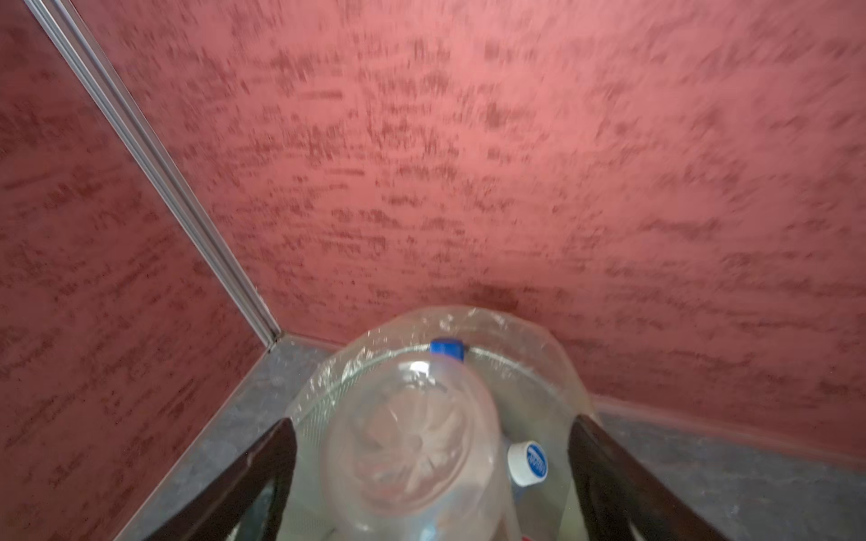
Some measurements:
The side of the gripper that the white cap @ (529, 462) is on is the right.
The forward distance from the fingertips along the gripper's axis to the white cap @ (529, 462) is 0.103 m.
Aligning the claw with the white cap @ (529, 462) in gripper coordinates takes 0.091 m right and 0.180 m down.
